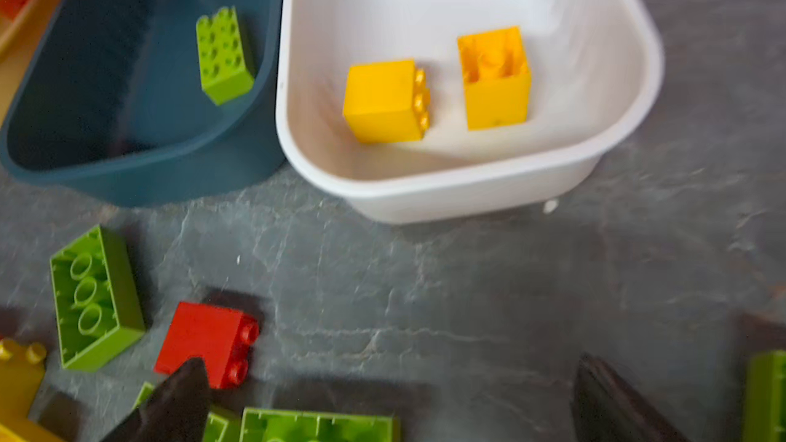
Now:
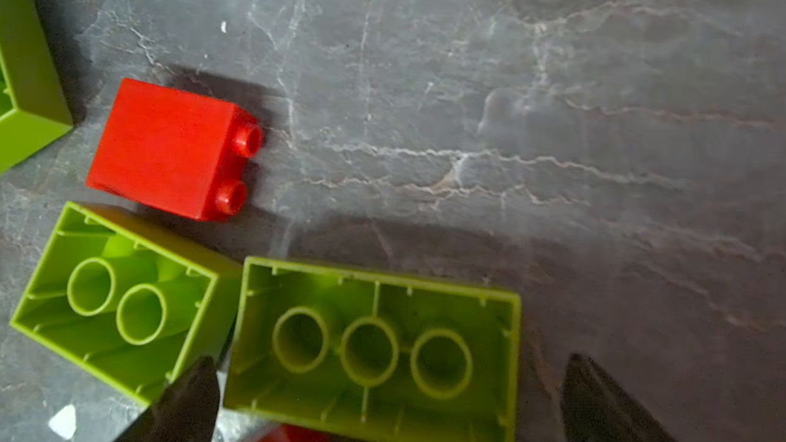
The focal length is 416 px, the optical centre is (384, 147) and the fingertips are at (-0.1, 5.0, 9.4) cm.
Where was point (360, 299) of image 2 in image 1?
[308, 430]
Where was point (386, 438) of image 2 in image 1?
out of view
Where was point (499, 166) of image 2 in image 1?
[397, 337]
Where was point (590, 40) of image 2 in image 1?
[446, 253]
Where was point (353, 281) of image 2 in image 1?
[303, 418]
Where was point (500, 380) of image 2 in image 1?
out of view
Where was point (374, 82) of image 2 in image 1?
[325, 288]
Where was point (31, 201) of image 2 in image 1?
[114, 386]
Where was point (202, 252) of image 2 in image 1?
[220, 410]
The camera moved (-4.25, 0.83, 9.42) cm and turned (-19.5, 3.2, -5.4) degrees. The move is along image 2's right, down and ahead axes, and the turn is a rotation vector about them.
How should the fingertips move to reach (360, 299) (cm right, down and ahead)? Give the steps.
Match in image 1: (308, 430)
Lens distortion: small
Without the rotation = (308, 430) rotated by (19.5, -3.2, 5.4) degrees = (280, 251)
Parallax in x = 280 - 360 = -80 px
Pixels from centre = 280 - 384 = -104 px
Depth = (focal length * move right - pixels from centre * move ahead) / parallax = (416 * (-4.25) - (-104) * 9.42) / (-80) = (-1768 - (-979.68)) / (-80) = -788.32 / (-80) = 9.9 cm
Right of the camera ≈ -0.6 cm
Down from the camera ≈ 3.4 cm
From the fingertips = (right, down, depth) - fingertips = (-0.6, 3.4, 9.9) - (-0.1, 5.0, 9.4) = (-0.5, -1.6, 0.5) cm
Would the fingertips close on that exact spot? maybe
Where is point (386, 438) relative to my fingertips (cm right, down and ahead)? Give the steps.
Match in image 1: out of view, so can't triangulate
Estimated depth ≈ 9.0 cm
Right of the camera ≈ 0.0 cm
Down from the camera ≈ 5.9 cm
From the fingertips = (right, down, depth) - fingertips = (0.0, 5.9, 9.0) - (-0.1, 5.0, 9.4) = (0.1, 0.9, -0.4) cm
Would the fingertips close on that exact spot? yes
